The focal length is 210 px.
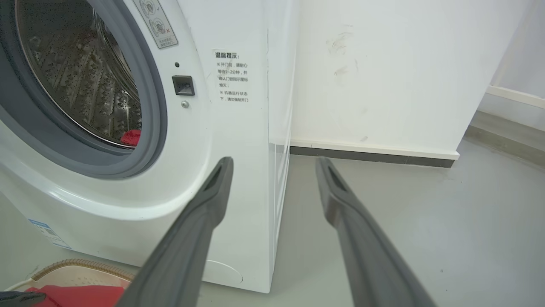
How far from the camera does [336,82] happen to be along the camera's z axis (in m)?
0.76

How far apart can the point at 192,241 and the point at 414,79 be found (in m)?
0.86

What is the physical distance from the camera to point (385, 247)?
6.5cm

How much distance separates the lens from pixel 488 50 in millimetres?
619

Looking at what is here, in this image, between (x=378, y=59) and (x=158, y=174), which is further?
(x=378, y=59)

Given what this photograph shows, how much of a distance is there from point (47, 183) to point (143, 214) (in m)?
0.21

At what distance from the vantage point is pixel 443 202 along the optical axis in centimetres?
70.3

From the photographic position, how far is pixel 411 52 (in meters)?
0.66

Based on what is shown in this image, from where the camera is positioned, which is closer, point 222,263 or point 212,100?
point 212,100

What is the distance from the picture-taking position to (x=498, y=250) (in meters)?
0.55

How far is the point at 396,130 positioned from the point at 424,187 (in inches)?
9.29

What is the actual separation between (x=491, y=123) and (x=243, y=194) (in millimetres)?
1442

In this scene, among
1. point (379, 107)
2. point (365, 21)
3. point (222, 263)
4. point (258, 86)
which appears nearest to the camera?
point (258, 86)

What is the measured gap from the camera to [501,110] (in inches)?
43.03

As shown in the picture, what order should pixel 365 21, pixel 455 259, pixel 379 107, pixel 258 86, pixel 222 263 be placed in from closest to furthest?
pixel 258 86, pixel 222 263, pixel 455 259, pixel 365 21, pixel 379 107

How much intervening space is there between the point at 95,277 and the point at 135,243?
0.309 feet

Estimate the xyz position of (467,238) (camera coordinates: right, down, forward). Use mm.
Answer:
(583, 256, 591)

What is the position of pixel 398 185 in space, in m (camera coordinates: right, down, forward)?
(0.480, 0.127, 0.780)

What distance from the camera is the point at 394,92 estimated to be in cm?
73.5

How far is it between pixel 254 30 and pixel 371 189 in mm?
744

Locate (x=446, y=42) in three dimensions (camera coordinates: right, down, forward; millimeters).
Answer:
(550, -341, 629)

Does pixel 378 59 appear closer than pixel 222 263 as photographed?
No

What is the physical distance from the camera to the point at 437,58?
0.66 meters
